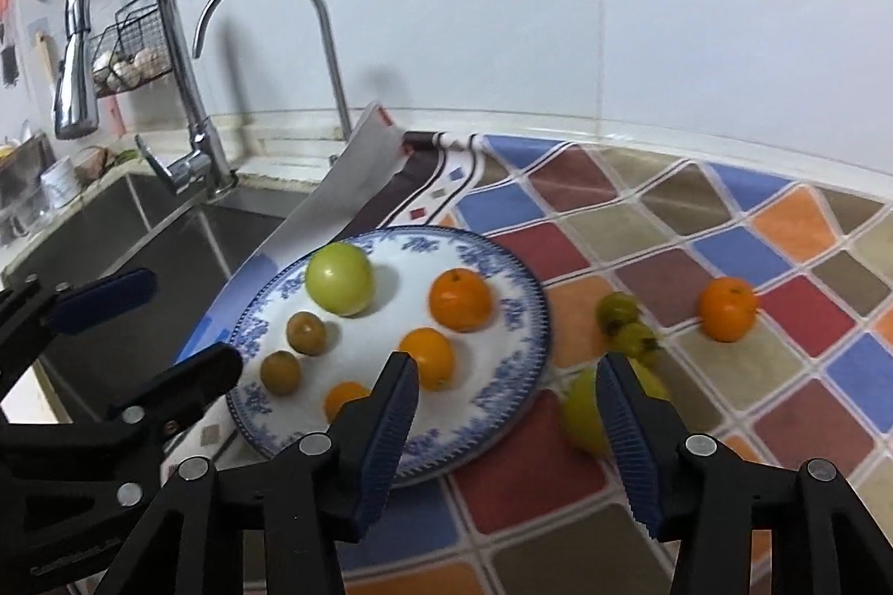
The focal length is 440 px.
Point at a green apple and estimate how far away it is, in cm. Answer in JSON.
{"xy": [339, 279], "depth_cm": 26.5}
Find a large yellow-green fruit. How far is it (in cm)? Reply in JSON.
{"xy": [582, 415], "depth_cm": 18.8}
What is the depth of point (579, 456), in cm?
20.2
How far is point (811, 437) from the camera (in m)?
0.19
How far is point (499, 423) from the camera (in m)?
0.21
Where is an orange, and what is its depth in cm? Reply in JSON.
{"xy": [728, 308], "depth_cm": 24.1}
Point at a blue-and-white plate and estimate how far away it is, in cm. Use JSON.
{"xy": [522, 317], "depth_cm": 27.0}
